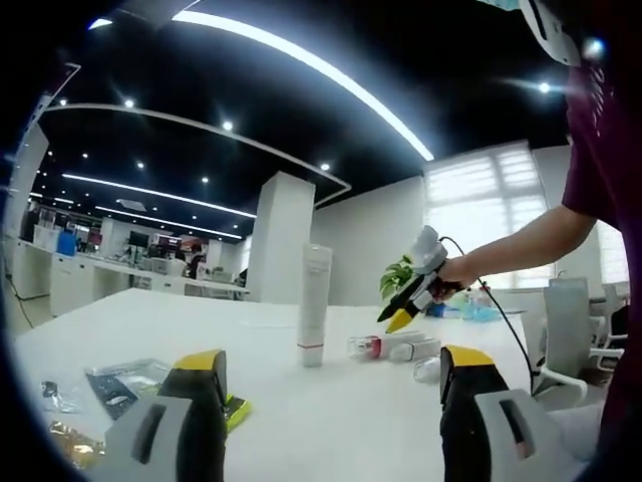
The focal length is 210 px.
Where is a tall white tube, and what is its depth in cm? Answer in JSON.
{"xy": [314, 301], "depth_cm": 30.2}
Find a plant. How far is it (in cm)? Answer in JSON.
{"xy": [399, 273], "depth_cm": 113.4}
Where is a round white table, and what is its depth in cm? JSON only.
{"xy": [271, 412], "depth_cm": 14.5}
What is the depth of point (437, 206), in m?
2.520
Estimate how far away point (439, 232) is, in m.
2.461
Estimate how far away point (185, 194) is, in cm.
400.1
